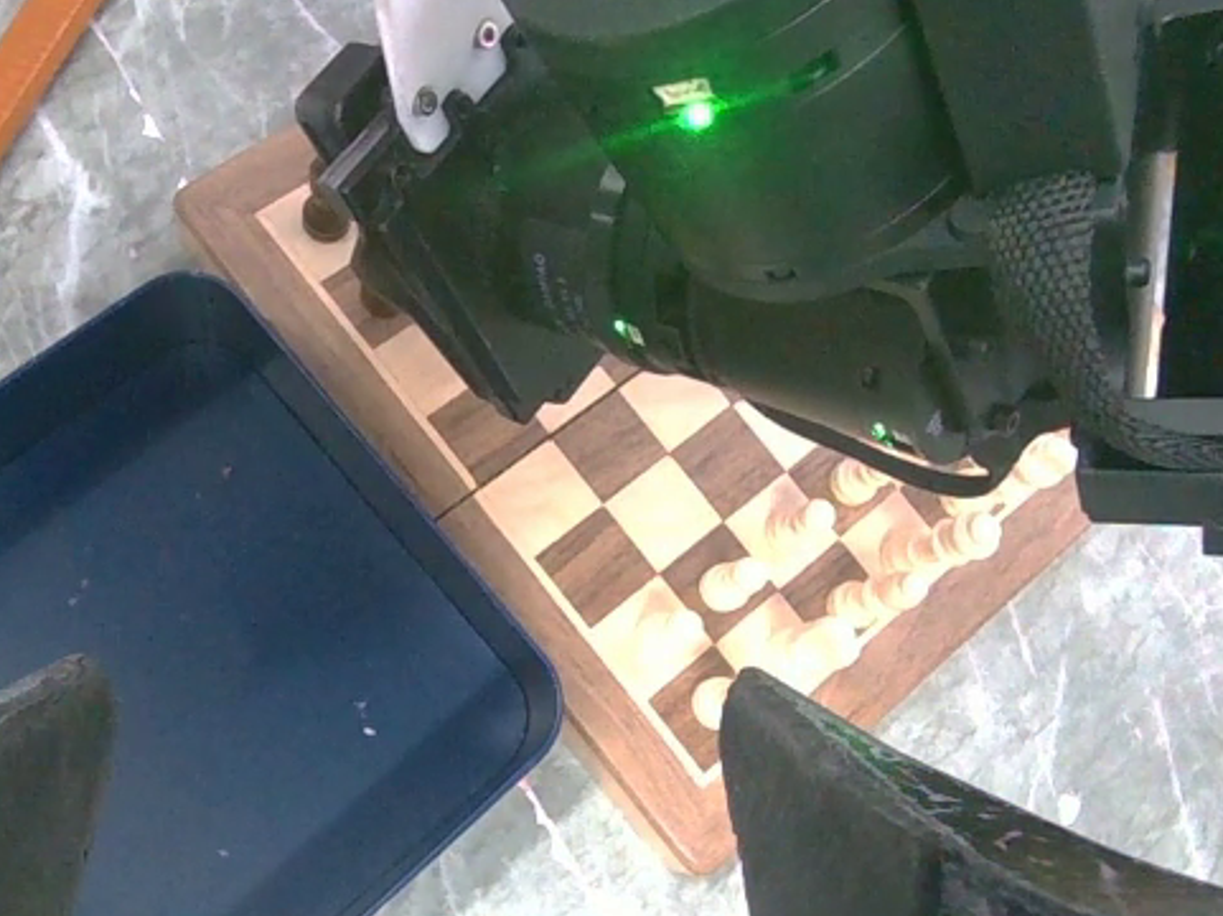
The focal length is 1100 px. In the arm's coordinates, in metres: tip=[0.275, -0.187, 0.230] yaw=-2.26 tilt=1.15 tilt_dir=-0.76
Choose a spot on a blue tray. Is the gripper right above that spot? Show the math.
Blue tray: pixel (148, 517)
Where the gripper would land: (330, 773)
Gap right in the image ≈ -0.064 m
Gap up in the image ≈ 0.083 m
Image right, in the arm's axes = (cos(yaw), sin(yaw)) = (cos(-2.26), sin(-2.26)) = (-0.636, -0.772)
Image up, in the arm's axes = (-sin(yaw), cos(yaw)) = (0.772, -0.636)
Move = gap right * image right + gap up * image up = -0.064 * (-0.636, -0.772) + 0.083 * (0.772, -0.636) = (0.105, -0.003) m
New position = tip + move = (0.275, -0.187) + (0.105, -0.003) = (0.380, -0.190) m
Distance to move = sqrt(0.105^2 + (-0.003)^2) = 0.105 m
Lined up (within 0.02 m)? 0.105 >= 0.02, so no
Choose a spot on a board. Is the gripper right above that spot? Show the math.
Board: pixel (598, 502)
Where the gripper would land: (330, 773)
Gap right in the image ≈ 0.085 m
Gap up in the image ≈ 0.090 m
Image right, in the arm's axes = (cos(yaw), sin(yaw)) = (cos(-2.26), sin(-2.26)) = (-0.636, -0.772)
Image up, in the arm's axes = (-sin(yaw), cos(yaw)) = (0.772, -0.636)
Move = gap right * image right + gap up * image up = 0.085 * (-0.636, -0.772) + 0.090 * (0.772, -0.636) = (0.015, -0.123) m
New position = tip + move = (0.275, -0.187) + (0.015, -0.123) = (0.290, -0.310) m
Distance to move = sqrt(0.015^2 + (-0.123)^2) = 0.124 m
Lined up (within 0.02 m)? 0.124 >= 0.02, so no
